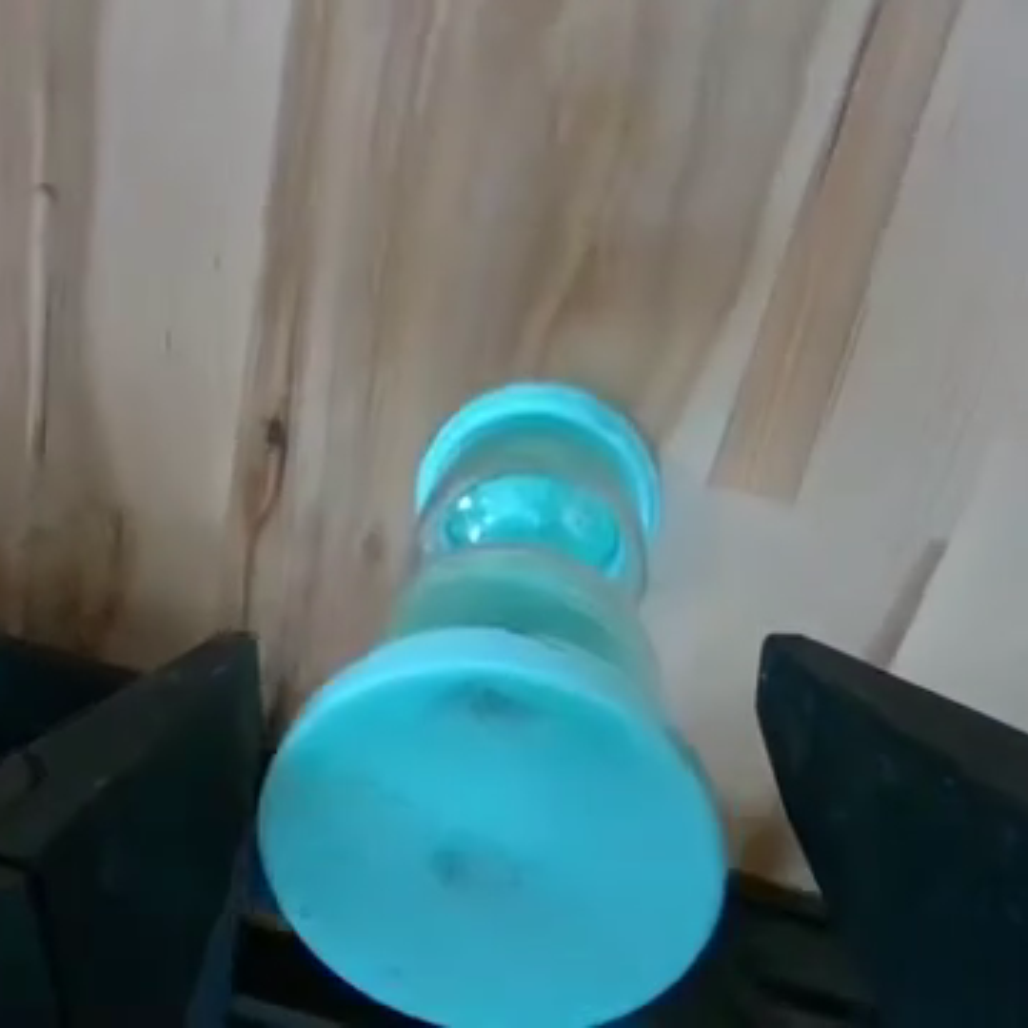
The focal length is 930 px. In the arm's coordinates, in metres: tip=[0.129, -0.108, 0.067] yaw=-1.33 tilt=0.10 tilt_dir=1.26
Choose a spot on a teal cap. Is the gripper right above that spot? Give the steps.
Teal cap: at (492, 840)
Spot straight below the gripper: (506, 683)
Gap right in the picture ~ -0.001 m
Gap up in the picture ~ -0.002 m
Picture right, in the arm's axes = (cos(yaw), sin(yaw)) = (cos(-1.33), sin(-1.33)) = (0.238, -0.971)
Picture up, in the arm's axes = (-sin(yaw), cos(yaw)) = (0.971, 0.238)
Move = gap right * picture right + gap up * picture up = -0.001 * (0.238, -0.971) + (-0.002) * (0.971, 0.238) = (-0.002, 0.000) m
New position = tip + move = (0.129, -0.108) + (-0.002, 0.000) = (0.127, -0.108) m
Distance to move = sqrt((-0.002)**2 + 0.000**2) = 0.002 m
Lined up (within 0.02 m)? 0.002 < 0.02, so yes
